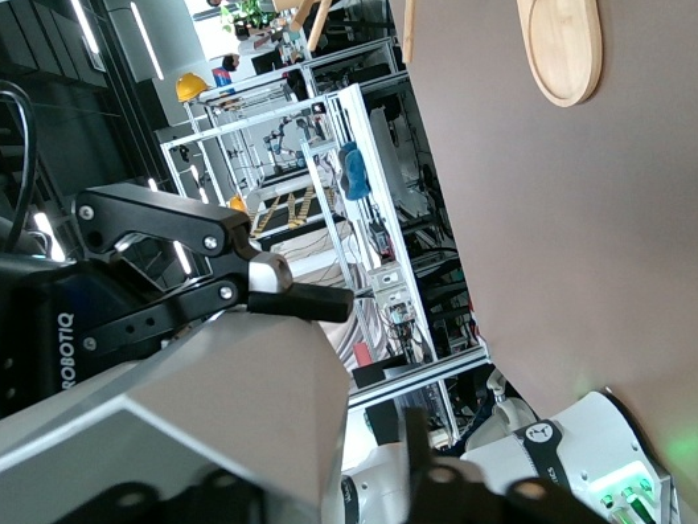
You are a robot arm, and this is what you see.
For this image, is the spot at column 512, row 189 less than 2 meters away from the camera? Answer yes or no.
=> Yes.
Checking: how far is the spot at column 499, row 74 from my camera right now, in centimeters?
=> 73.3 centimeters.
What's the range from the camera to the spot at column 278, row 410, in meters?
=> 0.143 meters.
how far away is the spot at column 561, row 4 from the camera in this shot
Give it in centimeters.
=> 50.5 centimeters.
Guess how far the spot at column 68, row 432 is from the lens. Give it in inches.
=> 5.1 inches.
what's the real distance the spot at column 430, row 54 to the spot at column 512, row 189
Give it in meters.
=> 0.365 meters.
